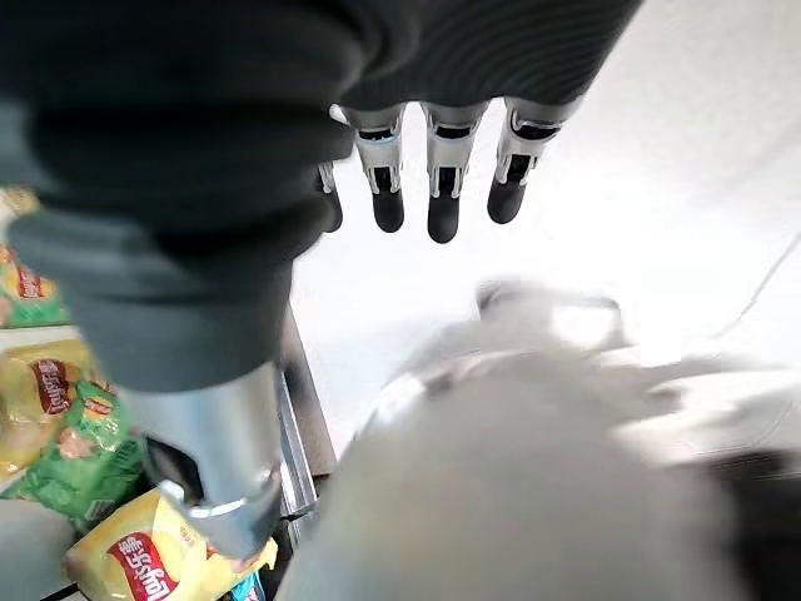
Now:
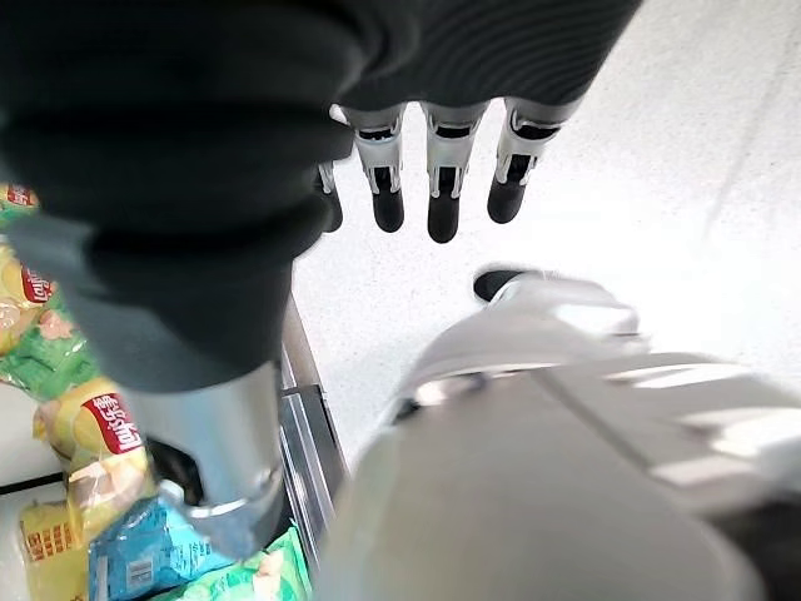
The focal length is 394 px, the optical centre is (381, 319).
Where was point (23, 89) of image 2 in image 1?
on the gripper
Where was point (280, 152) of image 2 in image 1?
on the gripper
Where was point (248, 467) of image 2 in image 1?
on the gripper
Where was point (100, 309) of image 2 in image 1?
on the gripper
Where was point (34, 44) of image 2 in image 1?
on the gripper
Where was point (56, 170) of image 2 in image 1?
on the gripper
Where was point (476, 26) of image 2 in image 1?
on the gripper
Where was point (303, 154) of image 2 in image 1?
on the gripper
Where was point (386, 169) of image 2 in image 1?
on the gripper
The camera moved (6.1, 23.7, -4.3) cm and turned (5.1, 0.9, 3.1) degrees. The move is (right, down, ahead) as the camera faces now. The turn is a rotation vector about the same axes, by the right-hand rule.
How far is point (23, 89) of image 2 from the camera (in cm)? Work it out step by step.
In image 1: it moves with the camera, so can't triangulate
Estimated depth ~ 4.0 cm
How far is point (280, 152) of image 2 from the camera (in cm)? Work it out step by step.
In image 1: it moves with the camera, so can't triangulate
Estimated depth ~ 5.1 cm
